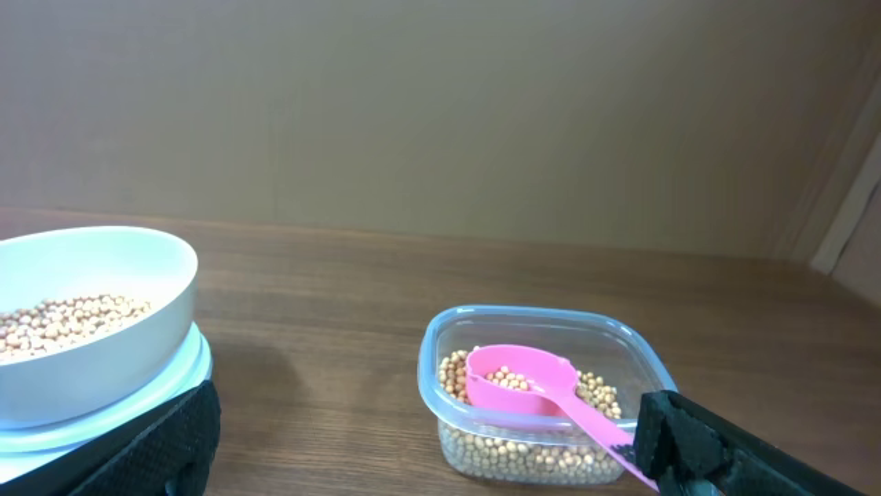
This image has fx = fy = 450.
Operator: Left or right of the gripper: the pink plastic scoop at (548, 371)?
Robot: Right.
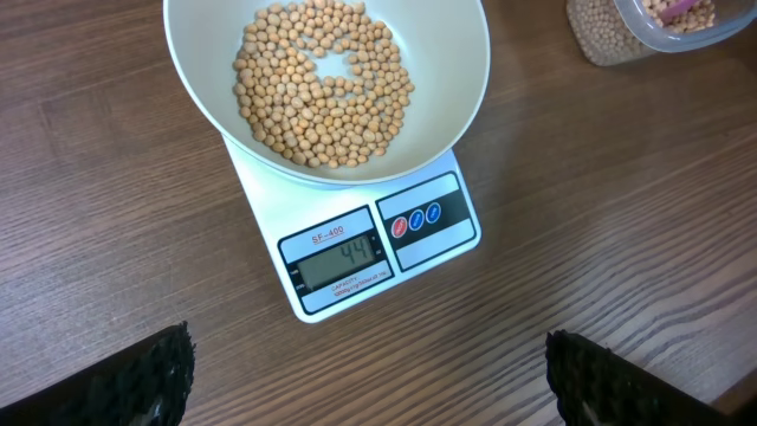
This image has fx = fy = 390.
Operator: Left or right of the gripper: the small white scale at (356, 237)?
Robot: Left.
